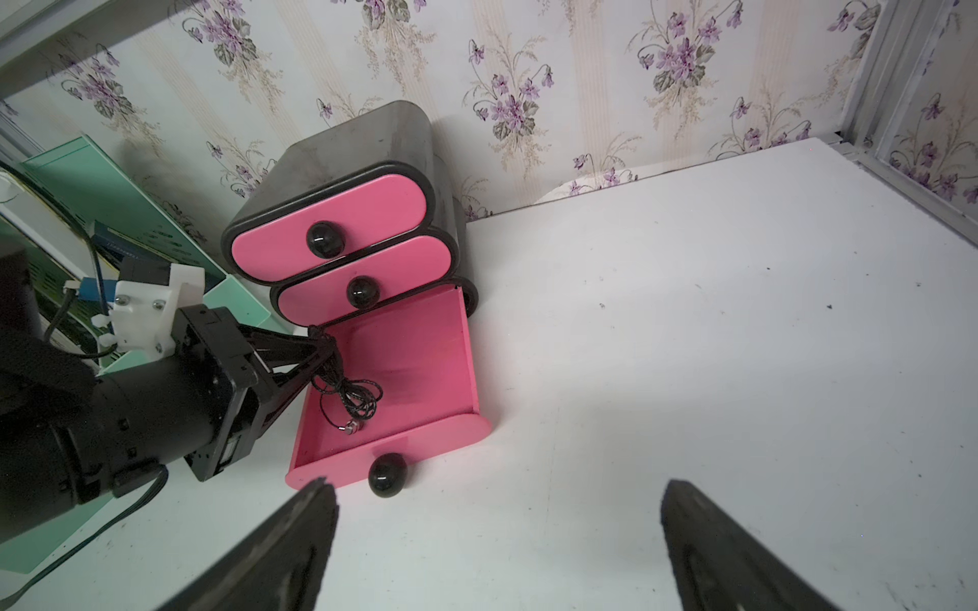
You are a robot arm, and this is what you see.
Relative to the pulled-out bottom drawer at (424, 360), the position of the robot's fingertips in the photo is lower.
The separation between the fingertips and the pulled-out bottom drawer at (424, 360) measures 0.28 m.
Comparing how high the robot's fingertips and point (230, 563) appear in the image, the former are higher.
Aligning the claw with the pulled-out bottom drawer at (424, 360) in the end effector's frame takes 0.07 m to the left and 0.13 m down.
